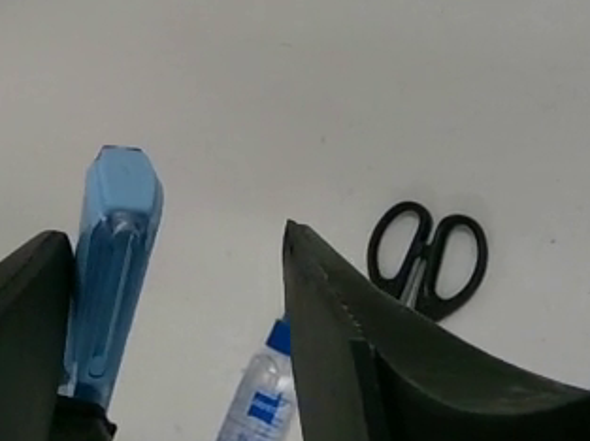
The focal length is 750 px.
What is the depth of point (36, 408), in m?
0.116
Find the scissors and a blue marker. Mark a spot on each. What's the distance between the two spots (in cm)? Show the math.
Scissors: pixel (415, 281), depth ≈ 38.9 cm
Blue marker: pixel (121, 202), depth ≈ 13.5 cm
Difference in the image plane ≈ 14.0 cm
Depth difference = 38.9 - 13.5 = 25.4 cm
Total distance = √(difference in the image plane² + depth difference²) = √(14.0² + 25.4²) = 29.0 cm
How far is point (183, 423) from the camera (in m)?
0.450
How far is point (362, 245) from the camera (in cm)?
42.0
